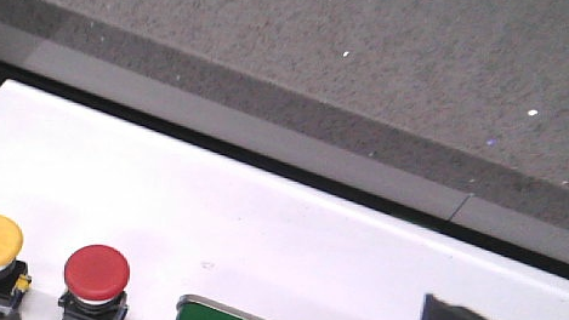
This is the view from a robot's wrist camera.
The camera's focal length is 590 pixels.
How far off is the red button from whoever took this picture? Around 13.8 inches.
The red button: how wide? Around 1.5 inches.
